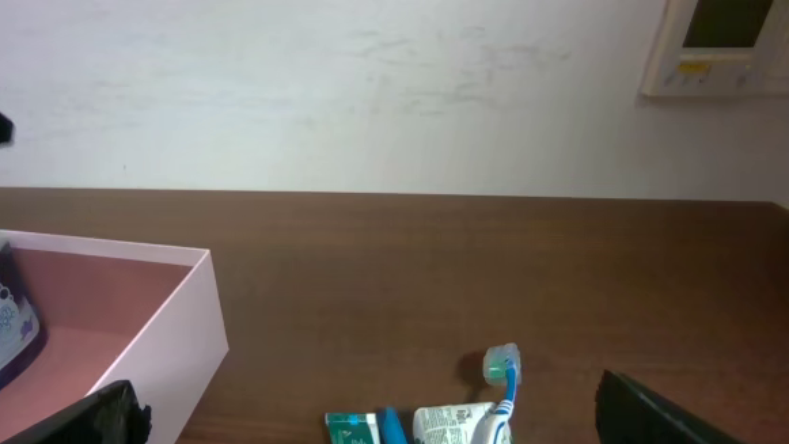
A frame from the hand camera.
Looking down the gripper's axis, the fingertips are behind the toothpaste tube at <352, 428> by 13 cm.
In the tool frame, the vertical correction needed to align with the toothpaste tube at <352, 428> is 15 cm down.
